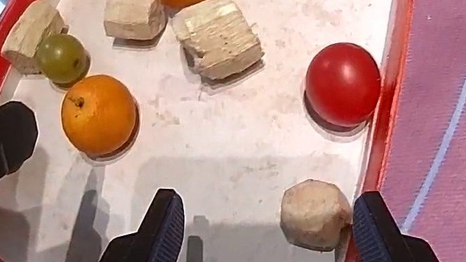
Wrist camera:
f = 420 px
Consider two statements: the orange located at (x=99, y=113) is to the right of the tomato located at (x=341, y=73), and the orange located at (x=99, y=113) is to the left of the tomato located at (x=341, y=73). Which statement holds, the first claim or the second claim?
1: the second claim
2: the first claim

1

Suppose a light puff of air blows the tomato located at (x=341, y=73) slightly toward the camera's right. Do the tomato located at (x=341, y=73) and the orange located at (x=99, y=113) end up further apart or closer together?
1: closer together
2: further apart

2

